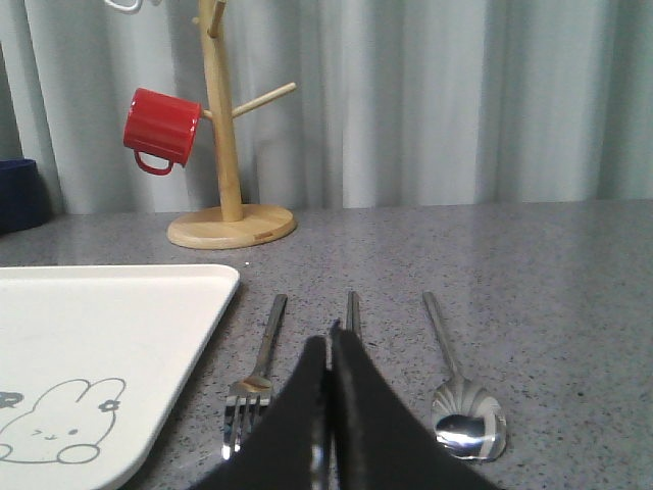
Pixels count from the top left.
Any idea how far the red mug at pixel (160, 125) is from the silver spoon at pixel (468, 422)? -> roughly 16.1 inches
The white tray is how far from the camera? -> Around 13.2 inches.
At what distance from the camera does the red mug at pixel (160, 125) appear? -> Approximately 20.3 inches.
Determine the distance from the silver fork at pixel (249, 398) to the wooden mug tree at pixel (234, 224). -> Close to 13.4 inches.
